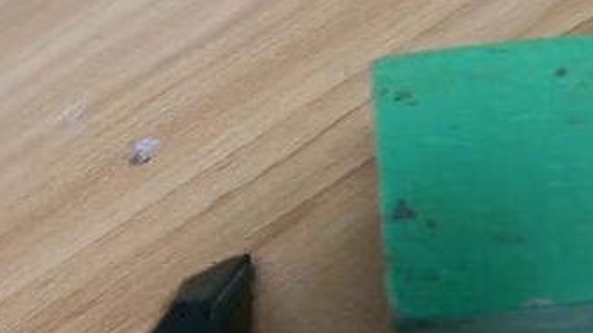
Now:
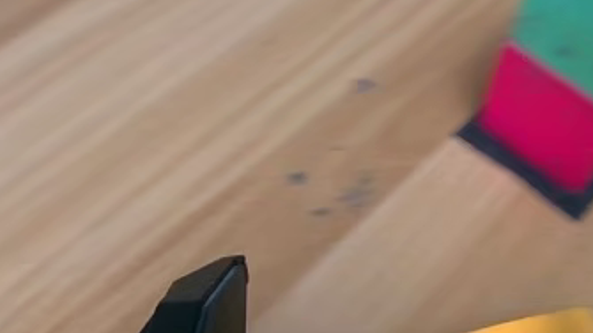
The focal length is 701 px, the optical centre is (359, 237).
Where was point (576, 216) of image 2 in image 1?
out of view
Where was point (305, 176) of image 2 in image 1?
out of view
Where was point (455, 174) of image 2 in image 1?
out of view
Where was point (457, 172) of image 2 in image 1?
out of view
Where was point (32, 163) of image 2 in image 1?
out of view
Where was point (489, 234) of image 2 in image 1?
out of view
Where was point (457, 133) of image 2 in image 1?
out of view
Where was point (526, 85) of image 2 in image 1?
out of view
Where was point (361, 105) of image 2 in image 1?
out of view
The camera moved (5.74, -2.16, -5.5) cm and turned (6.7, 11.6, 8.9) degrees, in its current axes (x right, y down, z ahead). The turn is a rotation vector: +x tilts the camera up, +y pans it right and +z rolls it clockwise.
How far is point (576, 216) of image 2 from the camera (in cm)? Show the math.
In image 1: out of view, so can't triangulate
Depth ~ 21.4 cm
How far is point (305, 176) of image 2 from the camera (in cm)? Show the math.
In image 1: out of view, so can't triangulate
Depth ~ 21.8 cm
